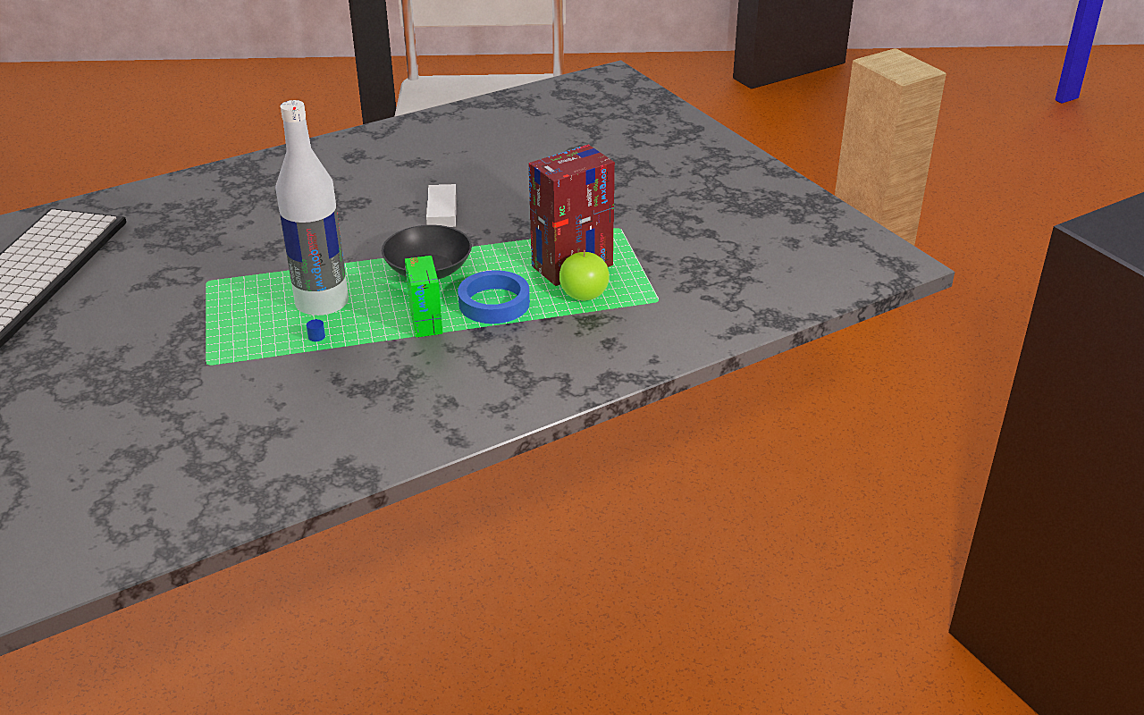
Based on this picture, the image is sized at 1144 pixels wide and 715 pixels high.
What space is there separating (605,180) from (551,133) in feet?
1.572

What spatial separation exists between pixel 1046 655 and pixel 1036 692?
0.092 metres

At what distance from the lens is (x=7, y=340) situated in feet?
5.558

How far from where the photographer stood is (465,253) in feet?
5.989

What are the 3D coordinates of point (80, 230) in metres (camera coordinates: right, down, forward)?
(-0.753, -0.195, 1.900)

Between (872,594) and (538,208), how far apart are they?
1117 millimetres

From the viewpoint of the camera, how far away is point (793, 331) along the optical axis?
1701 mm

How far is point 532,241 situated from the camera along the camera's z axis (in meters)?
1.808

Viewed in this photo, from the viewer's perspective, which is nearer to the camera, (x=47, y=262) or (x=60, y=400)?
(x=60, y=400)

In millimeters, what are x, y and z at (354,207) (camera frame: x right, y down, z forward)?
(-349, -240, 1984)

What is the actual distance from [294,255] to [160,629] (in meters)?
1.001

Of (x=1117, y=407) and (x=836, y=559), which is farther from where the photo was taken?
(x=836, y=559)

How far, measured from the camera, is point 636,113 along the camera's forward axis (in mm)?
2257

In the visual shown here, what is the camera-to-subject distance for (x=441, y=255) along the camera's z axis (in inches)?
73.07

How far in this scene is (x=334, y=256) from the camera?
170.2 cm

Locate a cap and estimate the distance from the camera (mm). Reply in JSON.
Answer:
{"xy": [315, 330], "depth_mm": 1676}

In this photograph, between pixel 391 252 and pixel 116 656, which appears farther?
pixel 116 656

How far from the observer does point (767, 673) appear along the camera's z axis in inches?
88.24
